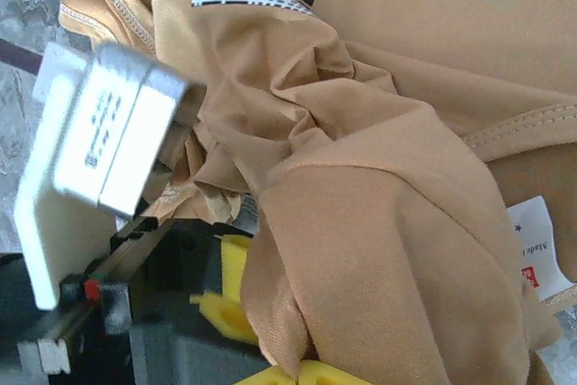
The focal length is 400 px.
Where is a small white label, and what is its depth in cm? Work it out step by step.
Pixel: (529, 216)
Edges: (521, 203), (553, 294)
Size in the image = sqrt((553 - 521)^2 + (294 - 203)^2) = 96 px
Real size: about 3.5 cm
Depth = focal length * real size / size in the image = 400 * 3.5 / 96 = 14.6 cm
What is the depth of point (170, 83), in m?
0.100
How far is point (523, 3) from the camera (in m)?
0.146
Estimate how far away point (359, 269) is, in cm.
8.7
